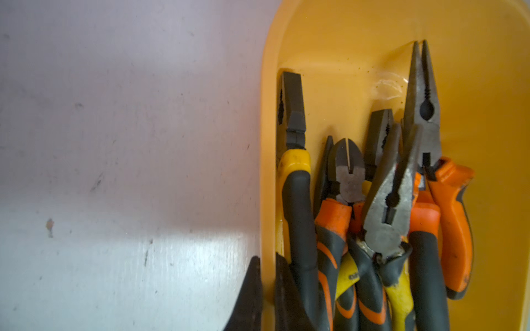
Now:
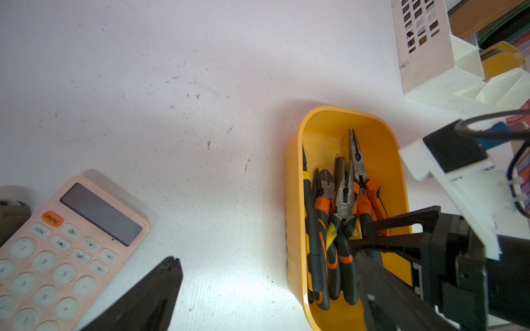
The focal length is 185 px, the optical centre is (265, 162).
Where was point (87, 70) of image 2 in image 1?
out of view
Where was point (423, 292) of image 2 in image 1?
moved
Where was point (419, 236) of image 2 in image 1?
moved
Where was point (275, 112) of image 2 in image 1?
[208, 102]
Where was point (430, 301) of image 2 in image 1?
moved
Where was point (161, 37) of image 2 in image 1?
out of view
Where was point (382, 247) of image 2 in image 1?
moved
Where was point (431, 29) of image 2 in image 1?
out of view
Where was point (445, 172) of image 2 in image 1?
moved
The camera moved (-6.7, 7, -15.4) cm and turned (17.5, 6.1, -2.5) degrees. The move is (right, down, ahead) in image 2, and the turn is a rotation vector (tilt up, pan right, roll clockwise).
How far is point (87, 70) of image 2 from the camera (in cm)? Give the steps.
Same point in image 1: out of view, so can't triangulate
Depth ≈ 21.2 cm
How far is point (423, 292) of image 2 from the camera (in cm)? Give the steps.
Same point in image 1: it moved, so can't triangulate
Depth ≈ 15.4 cm
